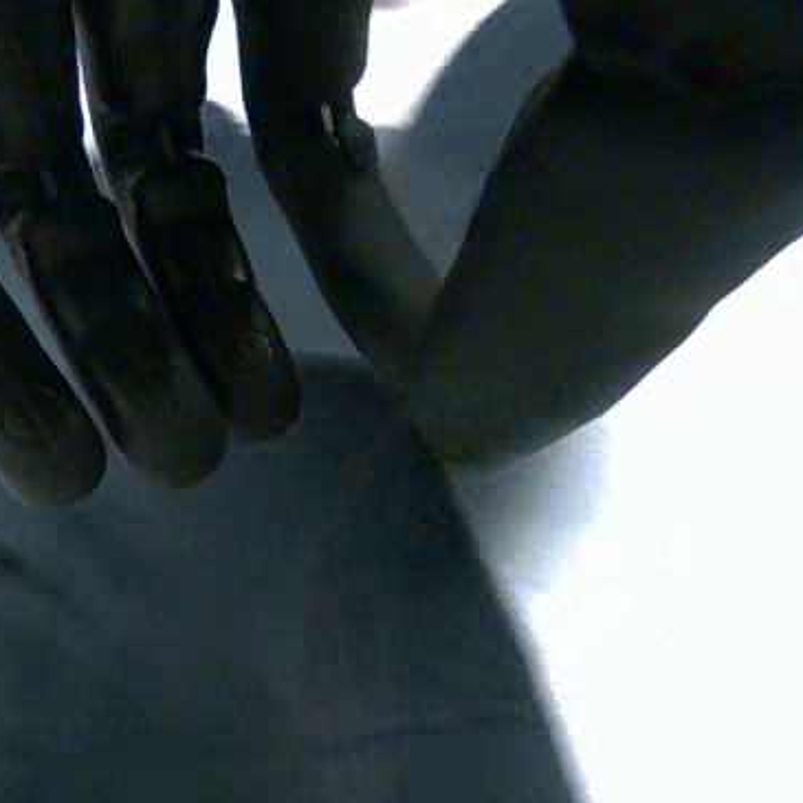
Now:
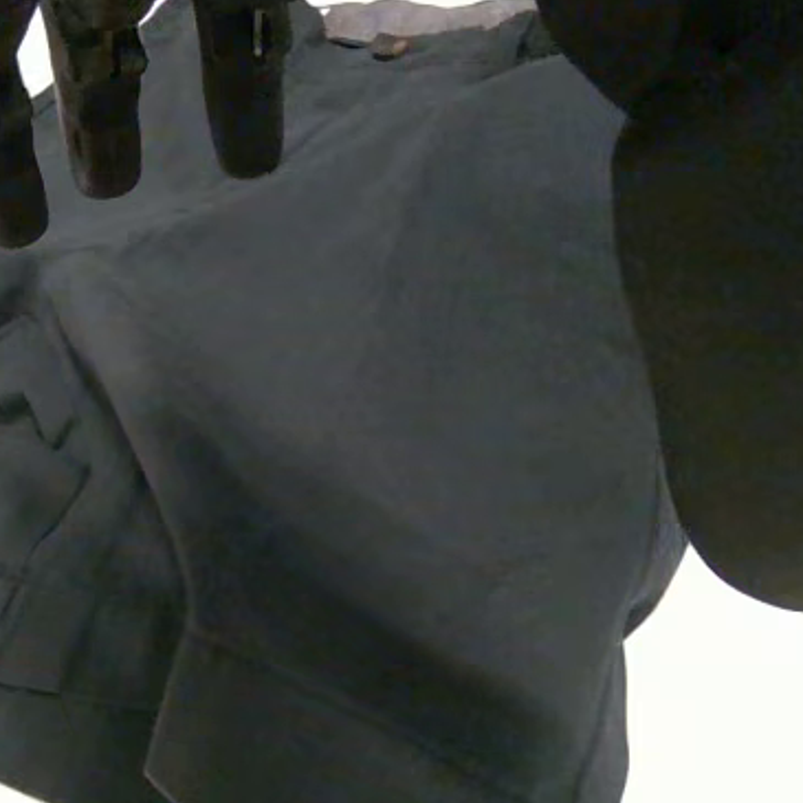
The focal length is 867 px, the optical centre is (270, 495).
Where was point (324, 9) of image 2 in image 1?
hidden
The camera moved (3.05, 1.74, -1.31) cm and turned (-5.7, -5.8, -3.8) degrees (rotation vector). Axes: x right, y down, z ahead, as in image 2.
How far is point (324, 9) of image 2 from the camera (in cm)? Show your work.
Match in image 1: hidden, so can't triangulate
Estimated depth ≈ 50.5 cm
